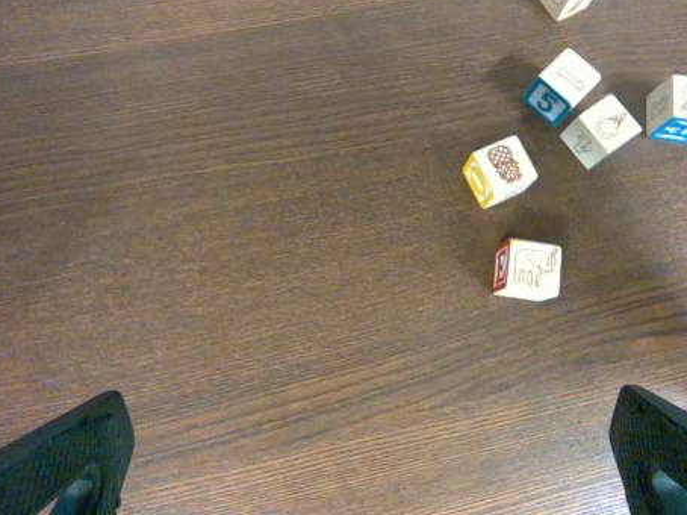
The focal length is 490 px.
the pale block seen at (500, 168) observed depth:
29 cm
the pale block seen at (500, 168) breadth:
4 cm
